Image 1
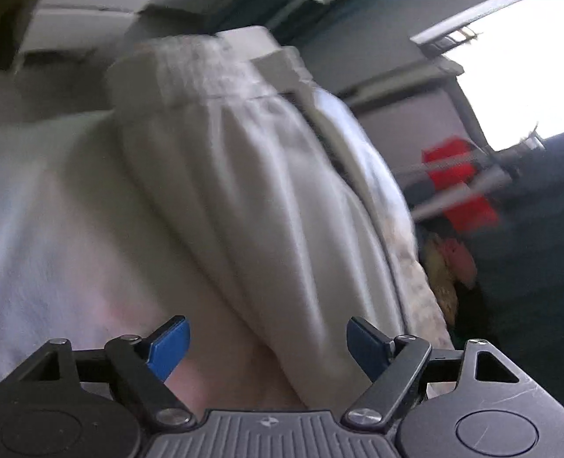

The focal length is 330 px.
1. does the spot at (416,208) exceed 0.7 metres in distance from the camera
yes
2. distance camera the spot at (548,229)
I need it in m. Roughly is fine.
~1.2 metres
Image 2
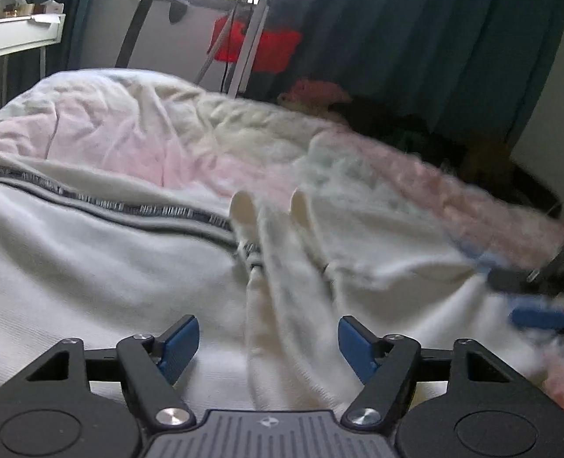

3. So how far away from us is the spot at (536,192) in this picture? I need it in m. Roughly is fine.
~1.5 metres
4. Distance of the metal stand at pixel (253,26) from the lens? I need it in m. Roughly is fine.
~1.0 metres
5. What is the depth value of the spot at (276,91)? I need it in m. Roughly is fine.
~1.5 metres
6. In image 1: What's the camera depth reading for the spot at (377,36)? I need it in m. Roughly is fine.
~1.4 metres
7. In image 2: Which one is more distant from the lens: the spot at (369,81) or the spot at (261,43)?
the spot at (369,81)
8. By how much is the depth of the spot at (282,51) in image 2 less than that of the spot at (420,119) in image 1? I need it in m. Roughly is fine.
0.3 metres
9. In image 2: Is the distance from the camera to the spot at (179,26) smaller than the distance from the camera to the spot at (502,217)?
no
